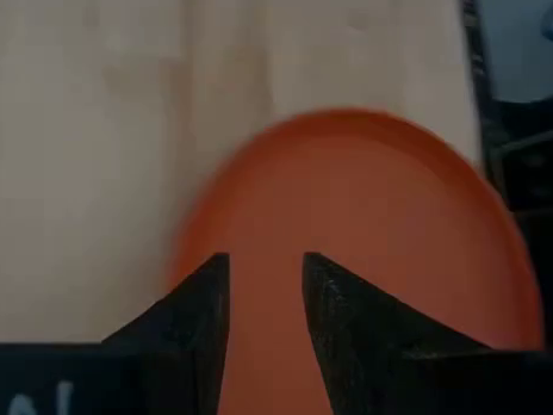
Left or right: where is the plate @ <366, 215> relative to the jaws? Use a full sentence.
In this image, the plate @ <366, 215> sits on the gripper's right.

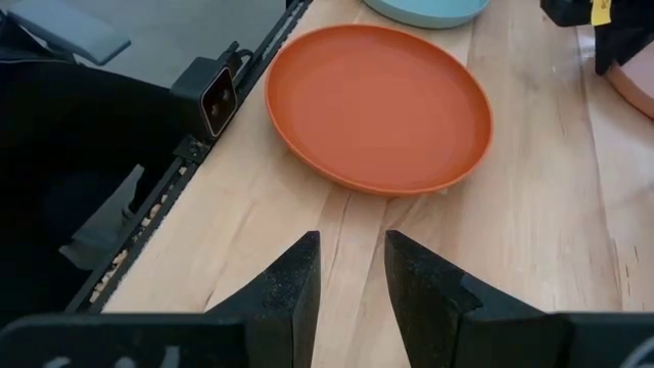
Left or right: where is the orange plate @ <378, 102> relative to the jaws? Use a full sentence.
In this image, the orange plate @ <378, 102> sits on the gripper's right.

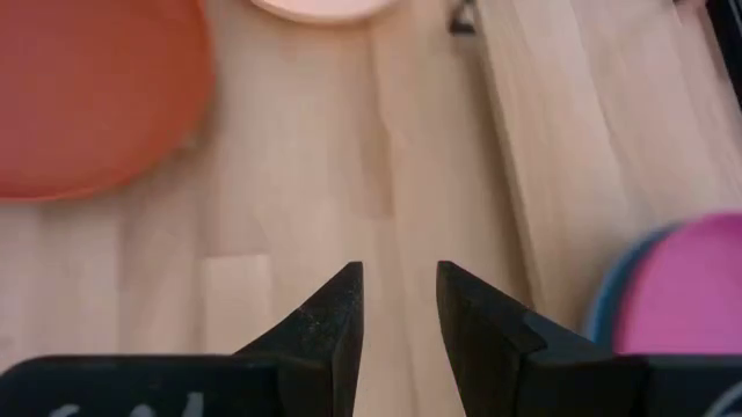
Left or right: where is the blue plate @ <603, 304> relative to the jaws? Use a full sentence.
In this image, the blue plate @ <603, 304> sits on the gripper's right.

